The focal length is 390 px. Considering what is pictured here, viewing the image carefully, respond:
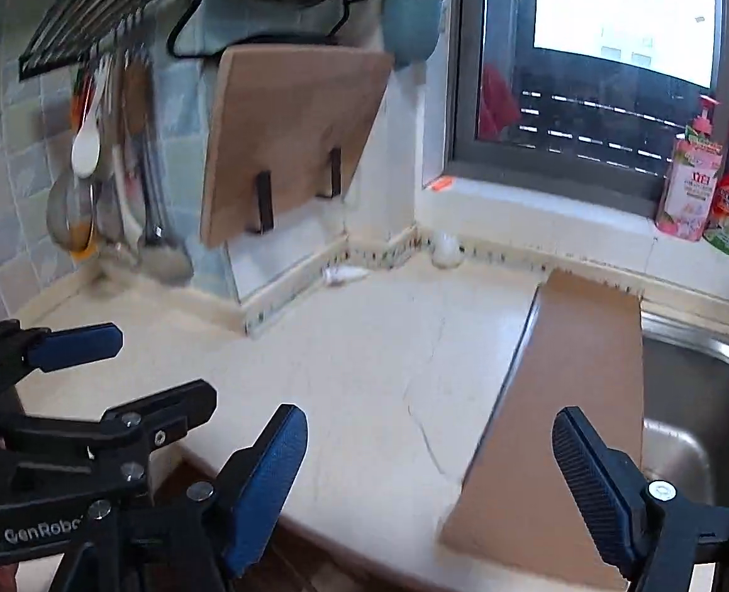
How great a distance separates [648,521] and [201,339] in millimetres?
572

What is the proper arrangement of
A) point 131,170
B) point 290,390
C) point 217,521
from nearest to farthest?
point 217,521, point 290,390, point 131,170

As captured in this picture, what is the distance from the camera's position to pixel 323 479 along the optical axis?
343 millimetres

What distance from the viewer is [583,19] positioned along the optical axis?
2.069 feet

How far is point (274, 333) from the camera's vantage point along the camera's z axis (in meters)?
0.54

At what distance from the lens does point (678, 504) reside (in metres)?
0.06

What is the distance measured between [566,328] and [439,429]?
249mm

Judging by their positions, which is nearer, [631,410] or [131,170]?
[631,410]

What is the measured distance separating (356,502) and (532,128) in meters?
0.89

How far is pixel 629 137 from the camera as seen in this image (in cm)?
70.8

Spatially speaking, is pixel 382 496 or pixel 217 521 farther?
pixel 382 496

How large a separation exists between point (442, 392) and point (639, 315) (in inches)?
14.18

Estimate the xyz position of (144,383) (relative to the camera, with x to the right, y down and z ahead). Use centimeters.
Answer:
(-31.1, 11.5, 47.1)

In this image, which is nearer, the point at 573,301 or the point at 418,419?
the point at 418,419

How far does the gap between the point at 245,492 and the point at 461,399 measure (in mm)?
360

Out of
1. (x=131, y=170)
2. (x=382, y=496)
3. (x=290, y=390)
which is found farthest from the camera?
(x=131, y=170)

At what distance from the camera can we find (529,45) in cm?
73.3

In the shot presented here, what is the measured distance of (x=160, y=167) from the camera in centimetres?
57.6

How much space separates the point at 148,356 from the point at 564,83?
1.01 meters

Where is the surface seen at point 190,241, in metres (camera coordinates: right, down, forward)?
(-0.300, -0.094, 0.614)

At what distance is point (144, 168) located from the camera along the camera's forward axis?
0.58m

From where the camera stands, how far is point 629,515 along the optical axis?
0.07 m

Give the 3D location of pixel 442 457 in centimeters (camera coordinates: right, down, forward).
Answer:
(7.3, 15.8, 35.1)
